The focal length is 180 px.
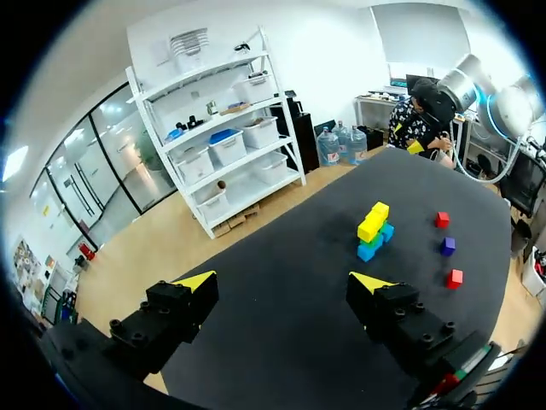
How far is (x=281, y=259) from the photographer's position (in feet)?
1.384

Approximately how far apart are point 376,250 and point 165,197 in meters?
3.166

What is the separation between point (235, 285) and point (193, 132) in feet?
4.045

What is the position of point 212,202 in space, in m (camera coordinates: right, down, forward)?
(-0.600, -0.051, 1.479)

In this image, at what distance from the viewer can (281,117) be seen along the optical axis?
1678 mm

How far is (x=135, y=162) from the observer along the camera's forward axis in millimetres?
2059

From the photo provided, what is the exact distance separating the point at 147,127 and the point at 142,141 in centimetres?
160.5

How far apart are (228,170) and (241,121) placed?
0.642m

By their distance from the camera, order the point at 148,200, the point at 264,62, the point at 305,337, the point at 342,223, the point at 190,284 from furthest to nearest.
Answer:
1. the point at 148,200
2. the point at 264,62
3. the point at 342,223
4. the point at 305,337
5. the point at 190,284

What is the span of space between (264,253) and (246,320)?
18.0cm

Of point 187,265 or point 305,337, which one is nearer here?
point 305,337

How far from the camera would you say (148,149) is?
2083mm

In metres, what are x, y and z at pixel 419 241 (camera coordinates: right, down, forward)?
(0.338, 0.080, 0.340)

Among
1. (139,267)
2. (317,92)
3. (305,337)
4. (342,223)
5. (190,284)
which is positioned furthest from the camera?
(317,92)

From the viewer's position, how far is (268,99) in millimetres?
1318

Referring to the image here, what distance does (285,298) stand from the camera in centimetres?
34.0

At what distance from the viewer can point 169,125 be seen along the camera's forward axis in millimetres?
1345

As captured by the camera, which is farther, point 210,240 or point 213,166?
point 210,240

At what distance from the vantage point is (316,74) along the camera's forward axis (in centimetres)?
178.8

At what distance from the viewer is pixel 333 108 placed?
2.134 m

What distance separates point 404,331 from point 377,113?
11.094 feet

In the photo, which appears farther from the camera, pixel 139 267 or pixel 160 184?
pixel 160 184

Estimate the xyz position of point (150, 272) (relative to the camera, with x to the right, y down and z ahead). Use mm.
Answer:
(-1368, 662, 1431)
